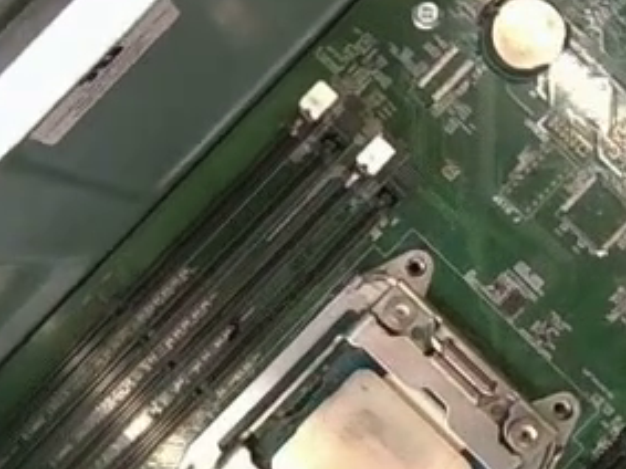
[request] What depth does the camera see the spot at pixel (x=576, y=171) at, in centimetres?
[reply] 24.3 cm.
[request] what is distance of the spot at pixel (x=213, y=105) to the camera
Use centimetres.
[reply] 21.3 cm.
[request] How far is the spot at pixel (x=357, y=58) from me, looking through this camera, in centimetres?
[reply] 24.3 cm.
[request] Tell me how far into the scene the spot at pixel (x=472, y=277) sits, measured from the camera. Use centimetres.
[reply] 24.3 cm.
